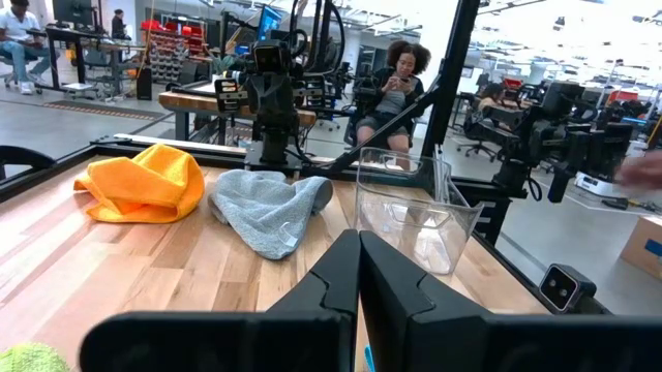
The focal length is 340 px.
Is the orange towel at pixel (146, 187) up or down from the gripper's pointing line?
Down
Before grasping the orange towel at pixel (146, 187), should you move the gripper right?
No
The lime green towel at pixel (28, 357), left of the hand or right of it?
Left
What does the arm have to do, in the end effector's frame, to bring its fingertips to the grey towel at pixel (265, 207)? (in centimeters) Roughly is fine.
Left: 11 centimeters, down: 14 centimeters, forward: 37 centimeters
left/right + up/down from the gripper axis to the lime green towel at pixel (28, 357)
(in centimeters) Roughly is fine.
Left: 20 centimeters, down: 12 centimeters
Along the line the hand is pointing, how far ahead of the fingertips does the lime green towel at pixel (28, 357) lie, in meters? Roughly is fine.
0.06 meters
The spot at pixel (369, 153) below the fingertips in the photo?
No
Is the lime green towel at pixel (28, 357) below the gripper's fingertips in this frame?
Yes
